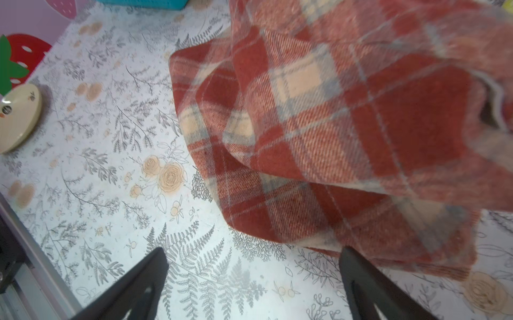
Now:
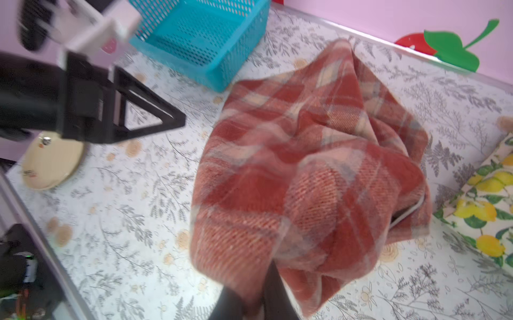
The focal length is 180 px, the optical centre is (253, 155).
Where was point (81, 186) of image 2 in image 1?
[43, 143]
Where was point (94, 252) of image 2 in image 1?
[56, 204]
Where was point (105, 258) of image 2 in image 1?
[68, 208]
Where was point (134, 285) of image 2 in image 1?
[99, 228]
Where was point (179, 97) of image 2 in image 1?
[138, 29]
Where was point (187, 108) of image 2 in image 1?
[147, 36]
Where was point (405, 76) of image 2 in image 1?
out of view
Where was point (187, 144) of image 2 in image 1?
[149, 70]
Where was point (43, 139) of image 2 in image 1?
[3, 107]
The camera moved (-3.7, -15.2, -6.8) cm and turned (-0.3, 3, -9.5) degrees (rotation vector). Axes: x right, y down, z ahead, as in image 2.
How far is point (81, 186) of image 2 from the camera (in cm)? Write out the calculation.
Same point in image 1: (43, 143)
Lens distortion: small
Corrected for the turn = (43, 143) rotated by (0.3, -3, 9.5) degrees = (25, 104)
Parallax in y = 104 - 186 = -82 px
Pixels from centre = 104 - 155 = -51 px
Depth = (focal length * move down - pixels from centre * move ahead) / parallax = (180 * (-15.2) - (-51) * (-6.8)) / (-82) = (-2736 - 346.8) / (-82) = -3082.8 / (-82) = 37.6 cm
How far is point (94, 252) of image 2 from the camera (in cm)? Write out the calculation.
Same point in image 1: (56, 204)
Lens distortion: small, but non-square pixels can throw off triangulation
Depth by eye ~ 33.6 cm
